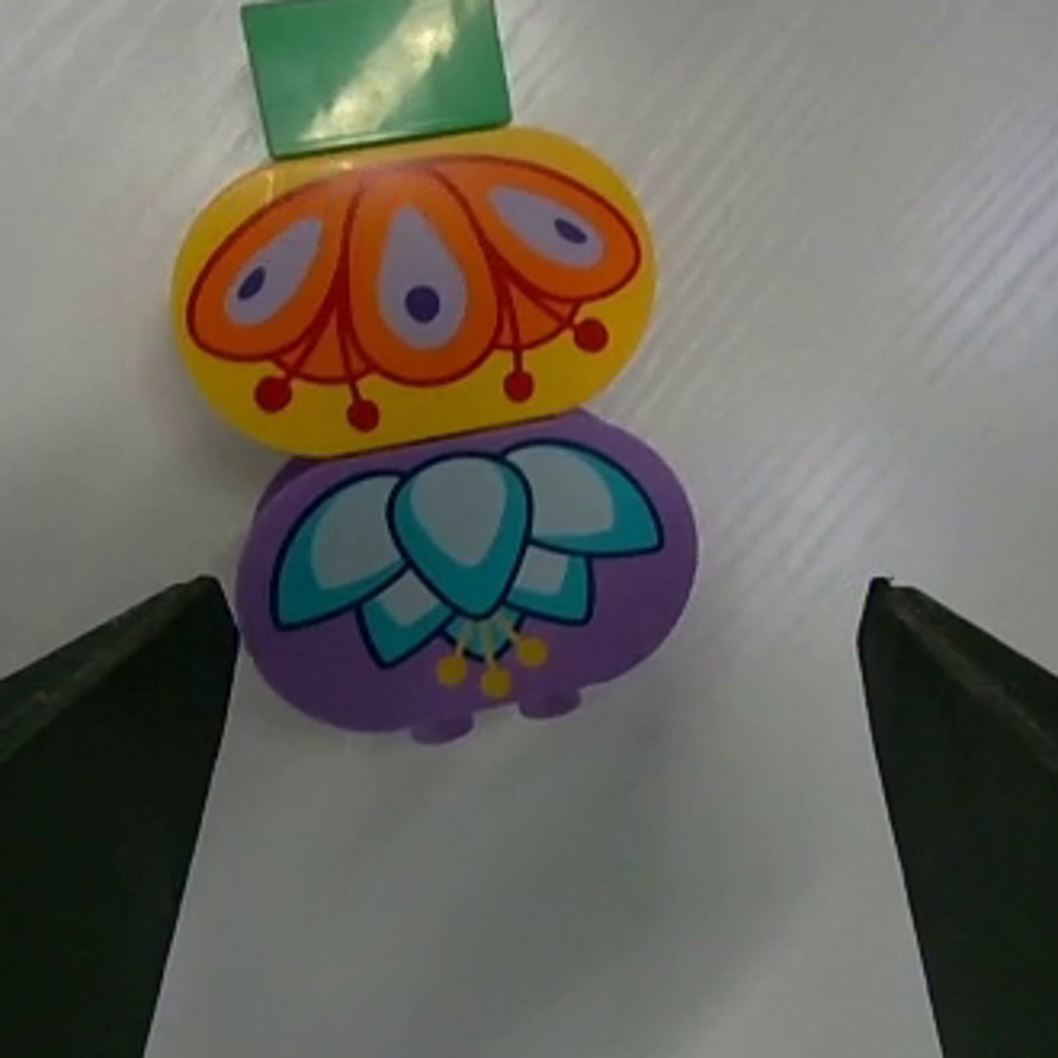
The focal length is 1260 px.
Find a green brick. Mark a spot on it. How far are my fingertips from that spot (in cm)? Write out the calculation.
Where the fingertips would meet: pixel (541, 610), depth: about 14.9 cm
Green brick: pixel (376, 65), depth: about 15.9 cm
Ahead = object depth - fingertip depth = 15.9 - 14.9 = 1.0 cm
Right of the fingertips: about -2.1 cm
Down from the fingertips: about -6.8 cm
Total distance = sqrt(ahead^2 + right^2 + down^2) = sqrt(1.0^2 + (-2.1)^2 + (-6.8)^2) = 7.2 cm
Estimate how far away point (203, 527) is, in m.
0.19
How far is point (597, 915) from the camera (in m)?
0.21
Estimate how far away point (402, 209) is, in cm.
16.1
